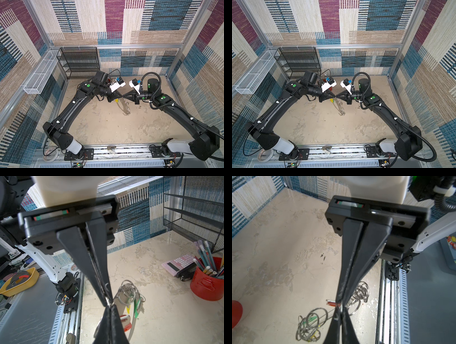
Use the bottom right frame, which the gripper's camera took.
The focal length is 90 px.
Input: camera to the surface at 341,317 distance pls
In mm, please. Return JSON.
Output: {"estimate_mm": 81}
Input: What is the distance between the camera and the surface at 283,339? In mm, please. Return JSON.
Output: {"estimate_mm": 315}
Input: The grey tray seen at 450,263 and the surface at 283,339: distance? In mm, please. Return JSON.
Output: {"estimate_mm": 917}
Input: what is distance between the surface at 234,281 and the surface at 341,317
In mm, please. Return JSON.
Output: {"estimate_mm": 494}
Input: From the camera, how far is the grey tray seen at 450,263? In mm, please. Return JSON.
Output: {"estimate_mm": 595}
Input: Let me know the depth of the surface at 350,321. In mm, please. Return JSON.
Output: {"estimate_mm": 77}
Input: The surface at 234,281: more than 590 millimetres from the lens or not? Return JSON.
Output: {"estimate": false}
